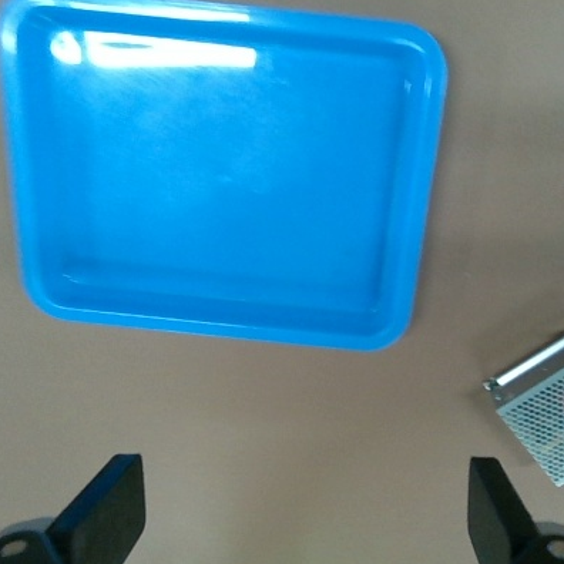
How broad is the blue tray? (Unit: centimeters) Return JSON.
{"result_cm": 33.5}

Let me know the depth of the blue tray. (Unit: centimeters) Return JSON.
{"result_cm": 46.0}

